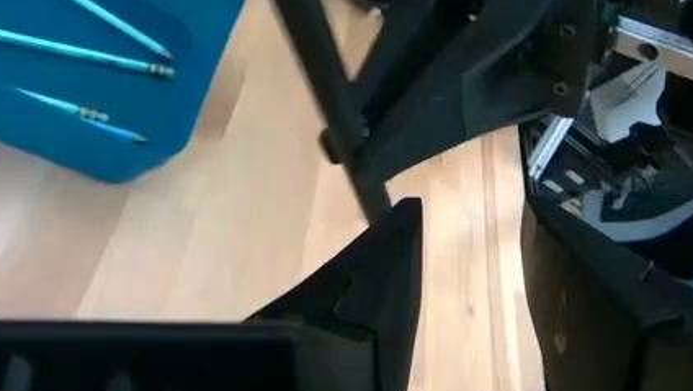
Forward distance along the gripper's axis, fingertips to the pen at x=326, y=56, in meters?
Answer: 0.019 meters.
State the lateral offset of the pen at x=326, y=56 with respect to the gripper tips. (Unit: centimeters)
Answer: Left 3.2 centimeters.
